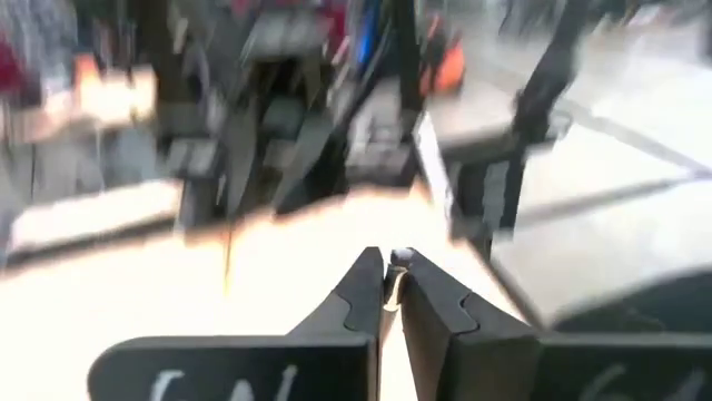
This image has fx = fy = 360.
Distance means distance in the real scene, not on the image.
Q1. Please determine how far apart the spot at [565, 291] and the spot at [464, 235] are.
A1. Somewhere around 1133 mm.

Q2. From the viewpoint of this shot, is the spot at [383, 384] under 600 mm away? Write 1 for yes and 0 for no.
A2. 1

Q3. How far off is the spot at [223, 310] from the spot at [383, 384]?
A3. ~226 mm

